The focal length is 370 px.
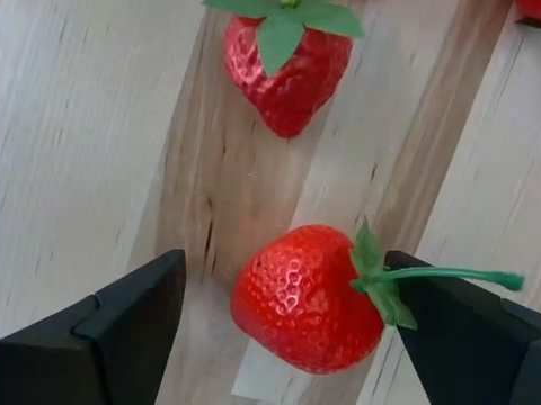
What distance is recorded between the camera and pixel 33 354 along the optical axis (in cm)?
4.0

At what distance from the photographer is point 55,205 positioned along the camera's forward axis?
10.1 cm

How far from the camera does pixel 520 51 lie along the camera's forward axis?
116mm

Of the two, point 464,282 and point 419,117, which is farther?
point 419,117

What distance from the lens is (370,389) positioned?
124 millimetres

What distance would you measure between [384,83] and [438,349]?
0.075 m

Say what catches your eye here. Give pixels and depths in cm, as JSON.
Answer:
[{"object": "strawberry", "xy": [304, 297], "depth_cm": 8.6}]

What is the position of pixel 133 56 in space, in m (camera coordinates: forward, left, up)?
(0.099, 0.038, 0.040)

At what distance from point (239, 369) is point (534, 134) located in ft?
0.403

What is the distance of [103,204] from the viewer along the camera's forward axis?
0.103 m

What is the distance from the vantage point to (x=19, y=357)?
0.038m

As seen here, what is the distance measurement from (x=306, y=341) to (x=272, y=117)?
5.6 cm

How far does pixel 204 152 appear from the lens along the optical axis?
105 mm

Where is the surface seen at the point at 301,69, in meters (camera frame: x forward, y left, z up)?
(0.083, -0.007, 0.030)

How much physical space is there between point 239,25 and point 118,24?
36mm

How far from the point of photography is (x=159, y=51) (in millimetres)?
100

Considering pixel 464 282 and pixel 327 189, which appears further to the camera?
pixel 327 189

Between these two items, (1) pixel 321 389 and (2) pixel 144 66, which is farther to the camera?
(1) pixel 321 389
